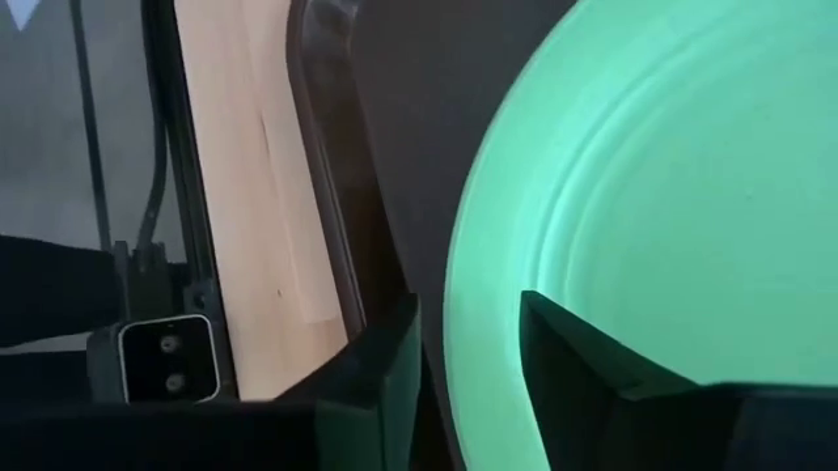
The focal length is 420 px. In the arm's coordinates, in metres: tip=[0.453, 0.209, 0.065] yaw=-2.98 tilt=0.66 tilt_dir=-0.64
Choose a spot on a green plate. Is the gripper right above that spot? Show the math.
Green plate: pixel (650, 203)
Going straight down, the gripper lands at: (503, 301)
Error right in the picture ≈ 0.043 m
Error up in the picture ≈ 0.033 m
Picture right, in the arm's axes = (cos(yaw), sin(yaw)) = (cos(-2.98), sin(-2.98)) = (-0.987, -0.161)
Picture up, in the arm's axes = (-sin(yaw), cos(yaw)) = (0.161, -0.987)
Move = error right * picture right + error up * picture up = 0.043 * (-0.987, -0.161) + 0.033 * (0.161, -0.987) = (-0.037, -0.039) m
Target = tip + move = (0.453, 0.209) + (-0.037, -0.039) = (0.416, 0.170) m
Distance to move = sqrt((-0.037)^2 + (-0.039)^2) = 0.054 m
Lined up (within 0.02 m)? 0.054 >= 0.02, so no
